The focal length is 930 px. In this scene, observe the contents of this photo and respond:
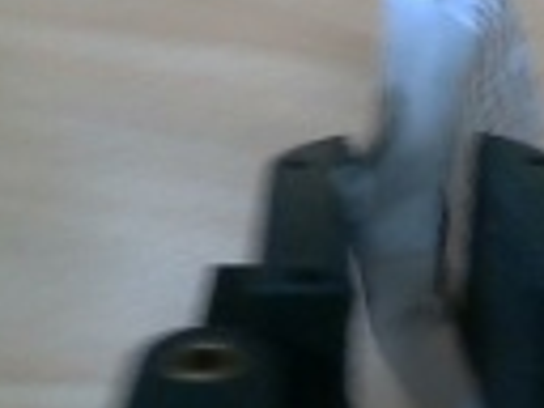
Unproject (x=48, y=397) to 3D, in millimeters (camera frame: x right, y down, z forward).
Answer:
(-31, 27, 131)

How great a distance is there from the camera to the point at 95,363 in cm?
13.3

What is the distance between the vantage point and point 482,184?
95mm

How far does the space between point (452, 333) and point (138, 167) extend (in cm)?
6.8

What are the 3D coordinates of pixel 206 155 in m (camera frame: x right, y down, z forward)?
(-0.010, -0.008, 0.150)

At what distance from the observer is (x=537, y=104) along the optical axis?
0.143m

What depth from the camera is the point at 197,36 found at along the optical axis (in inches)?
6.43

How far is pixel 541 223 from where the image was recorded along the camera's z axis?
0.086 metres

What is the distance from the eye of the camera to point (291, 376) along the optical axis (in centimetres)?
7.9

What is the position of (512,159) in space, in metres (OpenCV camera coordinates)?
(0.026, -0.005, 0.097)

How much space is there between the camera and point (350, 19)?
162mm

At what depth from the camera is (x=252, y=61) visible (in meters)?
0.159

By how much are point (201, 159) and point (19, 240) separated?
0.102 ft

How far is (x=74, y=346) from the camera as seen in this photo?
0.134 m

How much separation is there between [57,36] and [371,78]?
0.188ft
